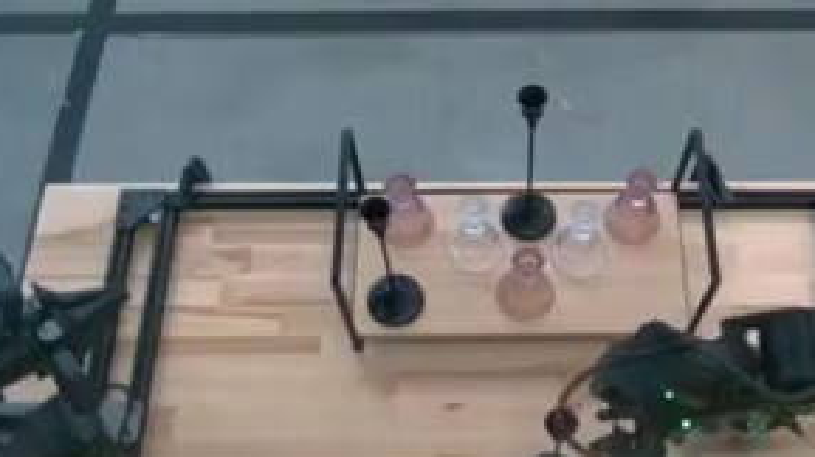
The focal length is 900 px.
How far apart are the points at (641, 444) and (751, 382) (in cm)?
14.8
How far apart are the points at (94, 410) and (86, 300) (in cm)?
11.2
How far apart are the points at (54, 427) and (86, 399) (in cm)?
19.6
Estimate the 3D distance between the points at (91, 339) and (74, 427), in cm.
15.1
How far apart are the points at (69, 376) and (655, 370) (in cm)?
48.0
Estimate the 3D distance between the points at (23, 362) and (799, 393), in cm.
64.7
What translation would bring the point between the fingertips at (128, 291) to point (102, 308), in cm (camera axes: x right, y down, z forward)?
-1.2, 1.6, -2.9
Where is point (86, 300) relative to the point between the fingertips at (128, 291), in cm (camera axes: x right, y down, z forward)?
-3.0, 0.9, -2.3
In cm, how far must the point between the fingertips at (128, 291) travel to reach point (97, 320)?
4.2
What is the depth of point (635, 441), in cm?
83.9
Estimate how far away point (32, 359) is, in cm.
77.6
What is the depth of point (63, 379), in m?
0.741
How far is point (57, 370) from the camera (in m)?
0.746
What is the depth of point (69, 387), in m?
0.739
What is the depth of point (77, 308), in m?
0.822
